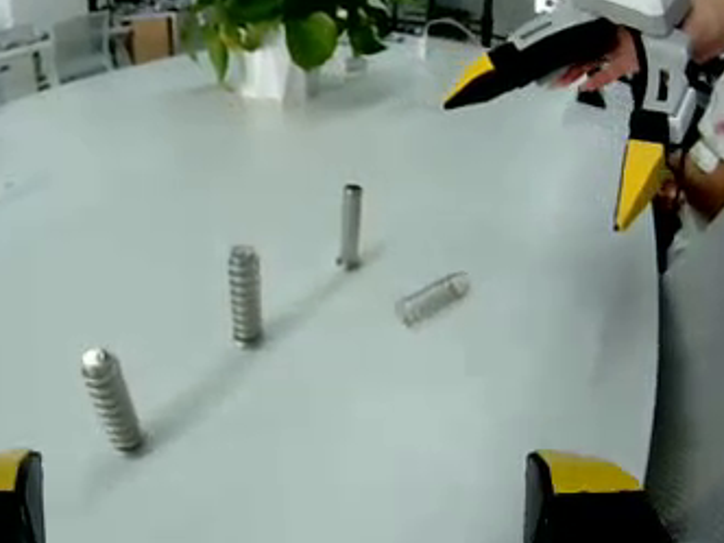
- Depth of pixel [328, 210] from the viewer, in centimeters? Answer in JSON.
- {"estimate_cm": 39}
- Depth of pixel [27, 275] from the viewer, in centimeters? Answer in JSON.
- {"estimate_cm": 27}
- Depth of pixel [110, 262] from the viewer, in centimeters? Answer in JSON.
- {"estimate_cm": 30}
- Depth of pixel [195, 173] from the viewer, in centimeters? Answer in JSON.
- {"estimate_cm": 44}
